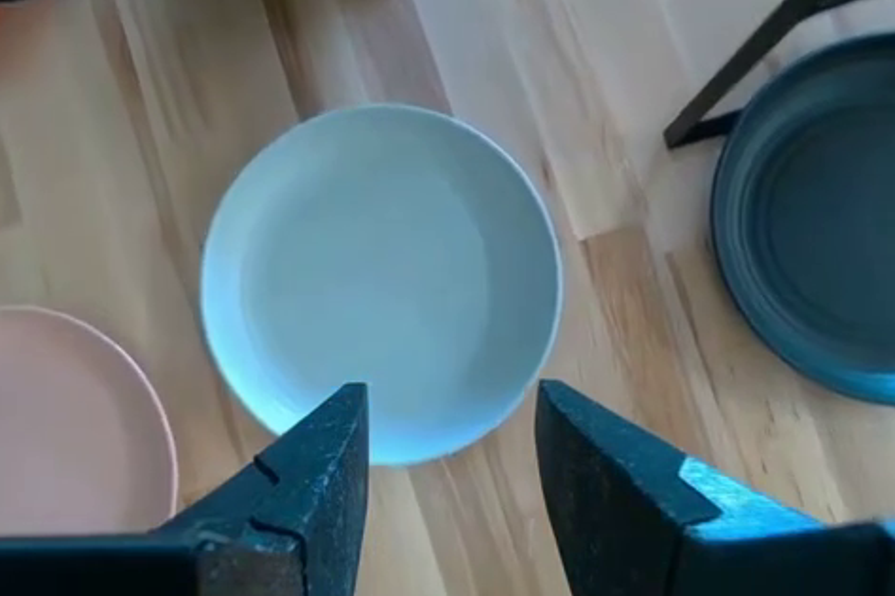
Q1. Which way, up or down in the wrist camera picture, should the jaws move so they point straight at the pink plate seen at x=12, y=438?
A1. Down.

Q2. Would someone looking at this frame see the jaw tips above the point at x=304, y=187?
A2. No.

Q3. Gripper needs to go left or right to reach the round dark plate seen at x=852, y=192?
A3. Right.

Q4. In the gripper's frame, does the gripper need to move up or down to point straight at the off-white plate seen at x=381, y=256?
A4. Down.

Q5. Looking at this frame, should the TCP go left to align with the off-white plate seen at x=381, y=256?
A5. Yes.

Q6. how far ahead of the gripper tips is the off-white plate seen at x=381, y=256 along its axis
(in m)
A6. 0.250 metres.

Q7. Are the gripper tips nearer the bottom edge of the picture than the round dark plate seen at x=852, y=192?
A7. Yes.

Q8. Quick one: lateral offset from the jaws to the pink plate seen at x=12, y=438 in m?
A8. Left: 0.245 metres.

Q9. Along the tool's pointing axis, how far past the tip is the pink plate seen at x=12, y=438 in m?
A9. 0.220 metres.

